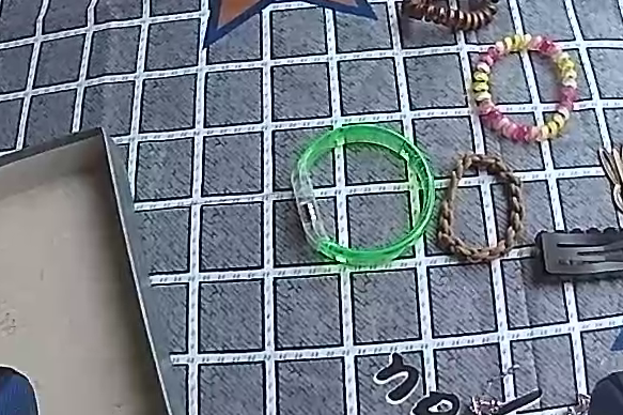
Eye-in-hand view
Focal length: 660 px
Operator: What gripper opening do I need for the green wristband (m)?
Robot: 0.075m wide.
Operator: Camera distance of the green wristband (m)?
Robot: Roughly 0.370m.
